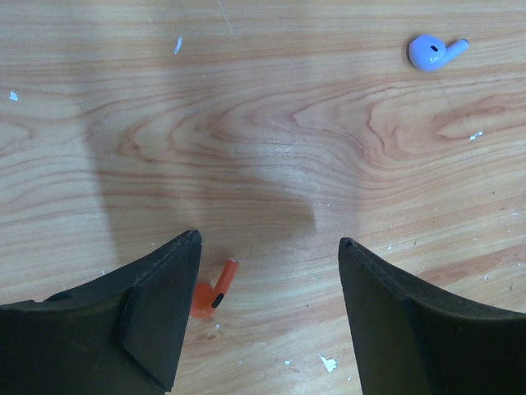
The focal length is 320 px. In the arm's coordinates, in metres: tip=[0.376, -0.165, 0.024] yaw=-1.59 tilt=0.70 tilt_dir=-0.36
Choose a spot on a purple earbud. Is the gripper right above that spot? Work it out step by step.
Purple earbud: at (430, 53)
Where the gripper would land: (260, 232)
Error right in the image ≈ 0.079 m
Error up in the image ≈ 0.087 m
Image right, in the arm's axes = (cos(yaw), sin(yaw)) = (cos(-1.59), sin(-1.59)) = (-0.019, -1.000)
Image up, in the arm's axes = (-sin(yaw), cos(yaw)) = (1.000, -0.019)
Move = error right × image right + error up × image up = 0.079 × (-0.019, -1.000) + 0.087 × (1.000, -0.019) = (0.085, -0.081) m
Target = tip + move = (0.376, -0.165) + (0.085, -0.081) = (0.461, -0.246) m
Length of the move = √(0.085² + (-0.081)²) = 0.117 m
Lined up (within 0.02 m)? 0.117 ≥ 0.02, so no
